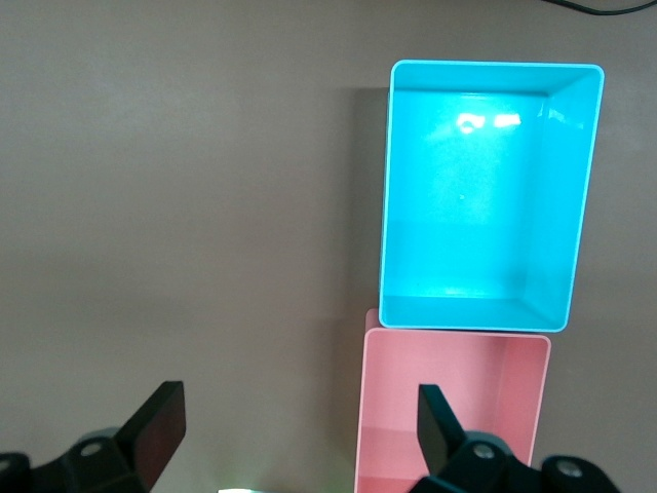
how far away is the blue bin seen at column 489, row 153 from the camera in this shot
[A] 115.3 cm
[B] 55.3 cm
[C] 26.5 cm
[B] 55.3 cm
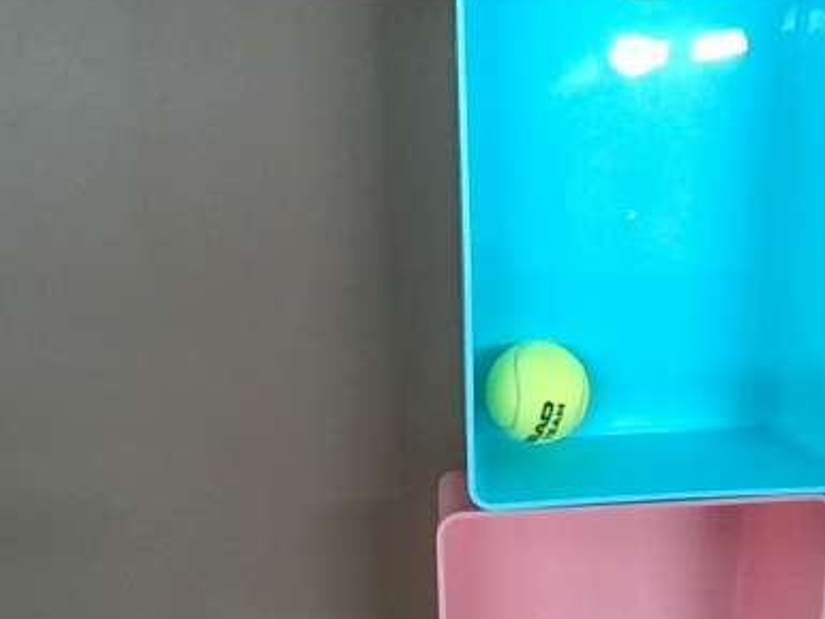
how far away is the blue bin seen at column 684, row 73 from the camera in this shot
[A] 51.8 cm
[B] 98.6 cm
[A] 51.8 cm
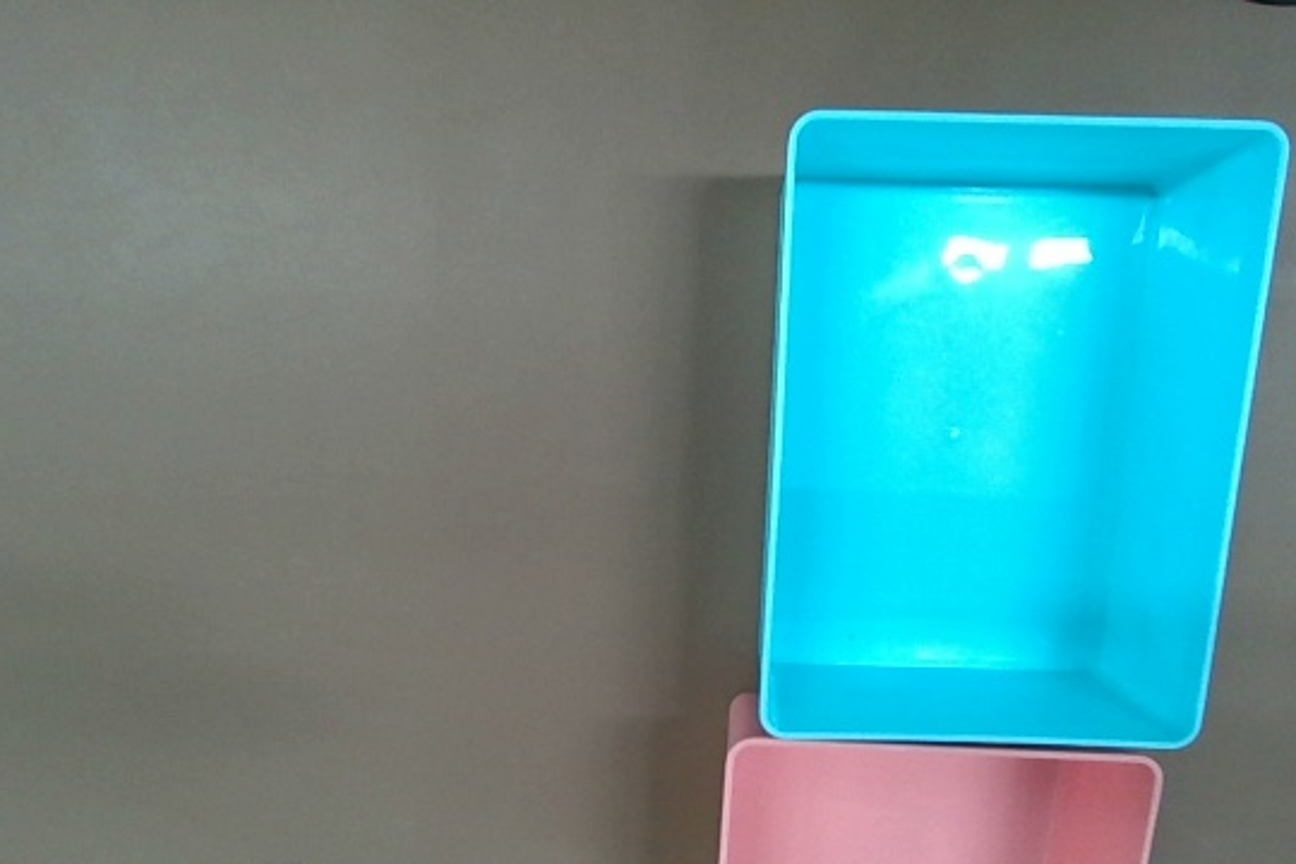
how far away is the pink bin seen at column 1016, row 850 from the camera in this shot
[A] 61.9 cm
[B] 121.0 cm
[A] 61.9 cm
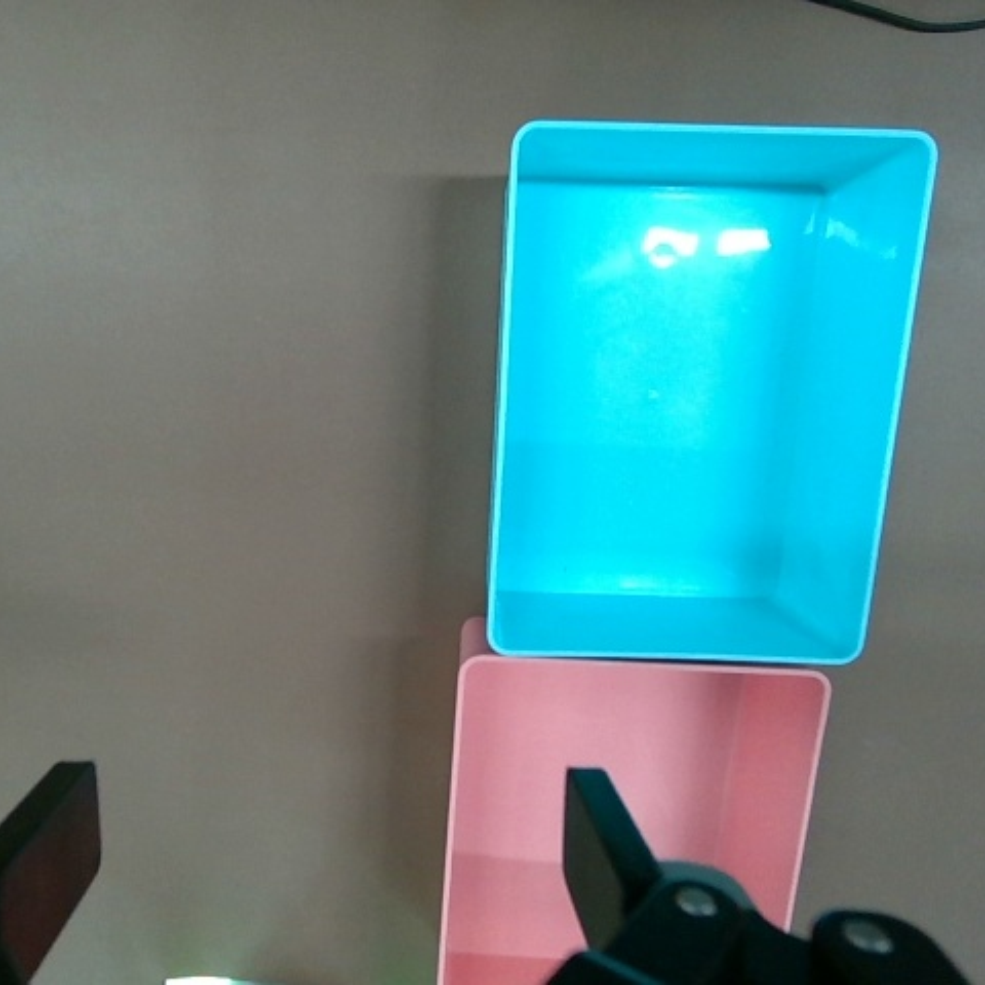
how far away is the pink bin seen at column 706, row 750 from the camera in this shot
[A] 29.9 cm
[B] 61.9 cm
[B] 61.9 cm
